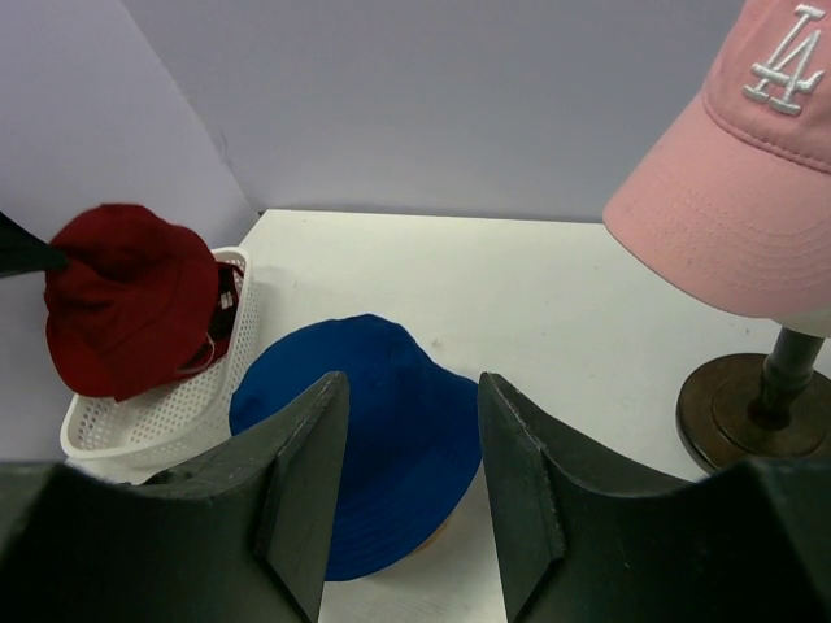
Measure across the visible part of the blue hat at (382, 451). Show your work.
Physical size ≈ 20.3 cm
Edge pixels: (303, 328), (433, 531)
Size in the image = √((433 - 303)² + (531 - 328)²) = 241 px
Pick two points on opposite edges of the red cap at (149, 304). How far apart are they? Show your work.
Physical size ≈ 18.4 cm
Edge pixels: (44, 296), (214, 310)
Size in the image = √((214 - 44)² + (310 - 296)²) = 171 px
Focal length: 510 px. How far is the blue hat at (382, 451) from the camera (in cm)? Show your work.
Depth = focal length × physical size / size in the image = 510 × 20.3 / 241 = 43.0 cm
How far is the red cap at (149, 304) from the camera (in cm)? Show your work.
Depth = focal length × physical size / size in the image = 510 × 18.4 / 171 = 54.9 cm
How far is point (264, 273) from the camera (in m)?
0.907
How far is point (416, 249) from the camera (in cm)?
83.2
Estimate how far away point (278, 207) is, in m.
1.041
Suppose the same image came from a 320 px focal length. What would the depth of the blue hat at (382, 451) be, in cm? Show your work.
Depth = focal length × physical size / size in the image = 320 × 20.3 / 241 = 27.0 cm
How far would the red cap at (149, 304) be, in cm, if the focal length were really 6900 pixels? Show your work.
Depth = focal length × physical size / size in the image = 6900 × 18.4 / 171 = 742.5 cm
